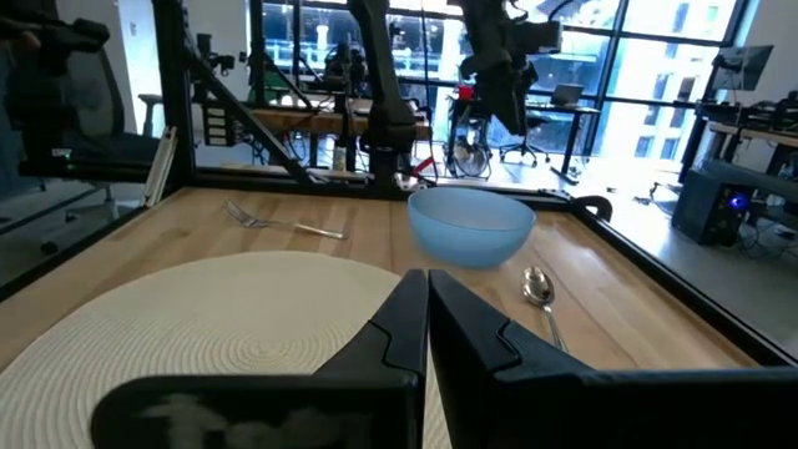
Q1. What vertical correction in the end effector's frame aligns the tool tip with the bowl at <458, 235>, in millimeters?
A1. The gripper's vertical error to the bowl at <458, 235>, expressed in its own frame, is 130 millimeters down.

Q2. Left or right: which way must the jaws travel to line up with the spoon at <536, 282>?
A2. Pretty sure it's right.

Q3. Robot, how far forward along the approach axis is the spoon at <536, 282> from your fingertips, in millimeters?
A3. 319 millimeters ahead.

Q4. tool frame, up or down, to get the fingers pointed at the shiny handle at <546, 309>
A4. The gripper should go down.

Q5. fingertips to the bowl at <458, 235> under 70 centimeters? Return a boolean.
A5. True

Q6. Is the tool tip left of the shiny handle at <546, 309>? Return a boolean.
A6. True

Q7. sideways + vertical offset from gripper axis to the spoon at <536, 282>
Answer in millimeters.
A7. Move the gripper 151 millimeters right and 174 millimeters down.

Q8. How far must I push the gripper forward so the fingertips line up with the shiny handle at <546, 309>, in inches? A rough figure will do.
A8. 11 inches in the pointing direction.

